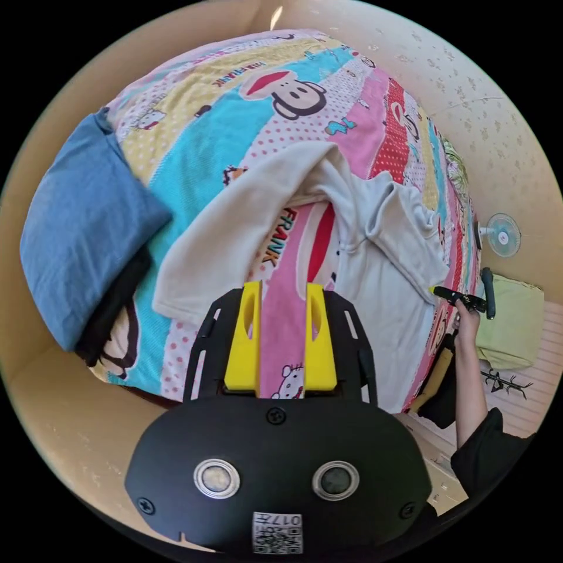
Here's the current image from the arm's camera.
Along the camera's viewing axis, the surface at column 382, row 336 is 30.8 centimetres out.
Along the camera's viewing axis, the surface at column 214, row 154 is 16.8 centimetres out.
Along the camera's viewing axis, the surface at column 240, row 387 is 6.0 centimetres out.
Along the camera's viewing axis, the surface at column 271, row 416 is 4.8 centimetres out.
